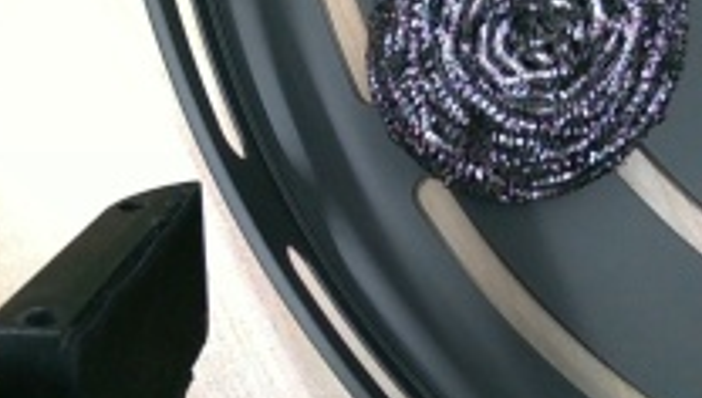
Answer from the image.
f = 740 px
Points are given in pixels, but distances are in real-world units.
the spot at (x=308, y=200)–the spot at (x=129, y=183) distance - 0.044 meters
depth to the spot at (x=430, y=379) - 0.166 meters
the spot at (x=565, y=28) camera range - 0.123 meters
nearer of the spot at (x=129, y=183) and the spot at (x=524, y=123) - The spot at (x=524, y=123)
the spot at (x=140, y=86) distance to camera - 0.177 meters
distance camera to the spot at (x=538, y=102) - 0.125 meters
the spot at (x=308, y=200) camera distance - 0.169 meters
